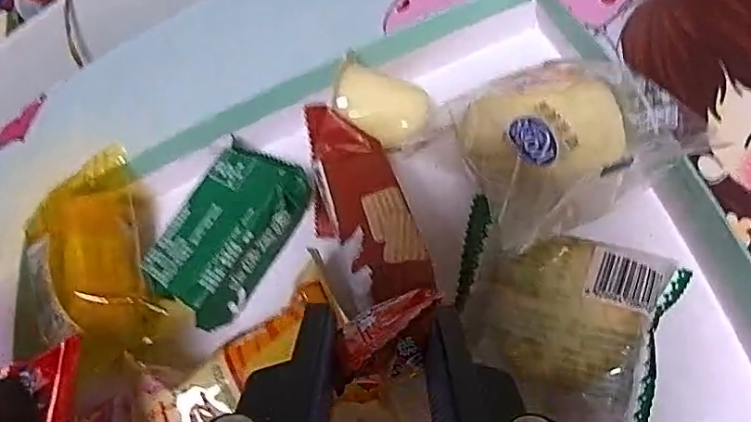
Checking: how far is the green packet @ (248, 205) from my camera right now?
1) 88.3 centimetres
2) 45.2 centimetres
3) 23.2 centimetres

3) 23.2 centimetres

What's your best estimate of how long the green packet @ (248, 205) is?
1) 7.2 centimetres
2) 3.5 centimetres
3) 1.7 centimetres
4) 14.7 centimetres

1) 7.2 centimetres

